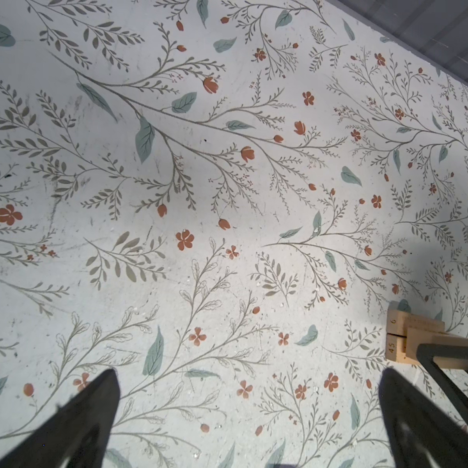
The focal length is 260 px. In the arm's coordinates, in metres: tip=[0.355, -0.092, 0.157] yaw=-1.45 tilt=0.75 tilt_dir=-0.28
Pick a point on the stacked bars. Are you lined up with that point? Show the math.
Stacked bars: pixel (400, 336)
Spot straight below the gripper: (189, 333)
Error right in the picture ≈ 0.230 m
Error up in the picture ≈ -0.014 m
Picture right, in the arm's axes = (cos(yaw), sin(yaw)) = (cos(-1.45), sin(-1.45)) = (0.121, -0.993)
Picture up, in the arm's axes = (-sin(yaw), cos(yaw)) = (0.993, 0.121)
Move = error right × picture right + error up × picture up = 0.230 × (0.121, -0.993) + (-0.014) × (0.993, 0.121) = (0.014, -0.230) m
Target = tip + move = (0.355, -0.092) + (0.014, -0.230) = (0.369, -0.322) m
Distance to move = √(0.014² + (-0.230)²) = 0.230 m
Lined up (within 0.02 m)? 0.230 ≥ 0.02, so no
